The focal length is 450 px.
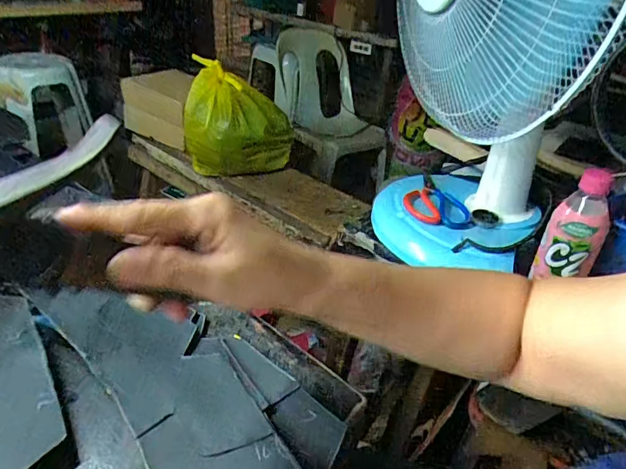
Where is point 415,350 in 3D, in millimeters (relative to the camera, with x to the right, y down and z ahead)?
(75, 85, 331)

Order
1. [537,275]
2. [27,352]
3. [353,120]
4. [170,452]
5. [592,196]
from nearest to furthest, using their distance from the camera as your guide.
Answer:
[170,452] < [27,352] < [592,196] < [537,275] < [353,120]

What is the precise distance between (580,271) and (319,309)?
39.9 cm

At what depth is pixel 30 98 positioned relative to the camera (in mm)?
1854

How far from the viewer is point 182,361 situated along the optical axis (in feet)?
1.202

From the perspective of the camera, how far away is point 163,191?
1.515m

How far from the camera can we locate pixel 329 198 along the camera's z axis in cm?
114.2

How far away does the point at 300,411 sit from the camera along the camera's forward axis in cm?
33.5

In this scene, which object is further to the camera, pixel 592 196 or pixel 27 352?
pixel 592 196

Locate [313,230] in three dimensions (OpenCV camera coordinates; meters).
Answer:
(0.001, -0.009, 1.061)

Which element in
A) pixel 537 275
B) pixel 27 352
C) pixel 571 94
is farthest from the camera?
pixel 537 275

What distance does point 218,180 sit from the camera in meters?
1.233

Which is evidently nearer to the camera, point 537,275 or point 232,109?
point 537,275

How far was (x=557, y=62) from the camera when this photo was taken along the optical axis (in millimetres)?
418

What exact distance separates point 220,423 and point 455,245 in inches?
16.60

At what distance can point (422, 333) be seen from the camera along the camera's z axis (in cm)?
32.5

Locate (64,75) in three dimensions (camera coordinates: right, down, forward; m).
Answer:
(-0.989, -0.634, 1.801)

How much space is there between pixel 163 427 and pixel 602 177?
1.622 ft

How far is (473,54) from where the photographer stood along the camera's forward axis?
1.607 ft

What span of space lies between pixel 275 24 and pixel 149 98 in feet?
5.138

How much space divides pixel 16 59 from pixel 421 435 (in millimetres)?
1969

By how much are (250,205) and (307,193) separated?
15.3 centimetres

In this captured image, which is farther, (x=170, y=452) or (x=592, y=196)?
(x=592, y=196)
